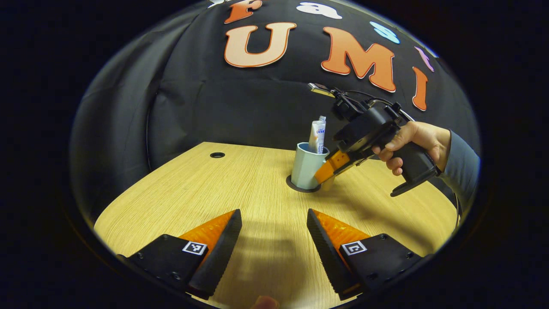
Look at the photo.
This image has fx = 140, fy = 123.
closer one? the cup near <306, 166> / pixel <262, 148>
cup near <306, 166>
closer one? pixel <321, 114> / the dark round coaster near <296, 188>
dark round coaster near <296, 188>
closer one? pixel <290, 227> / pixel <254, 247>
pixel <254, 247>
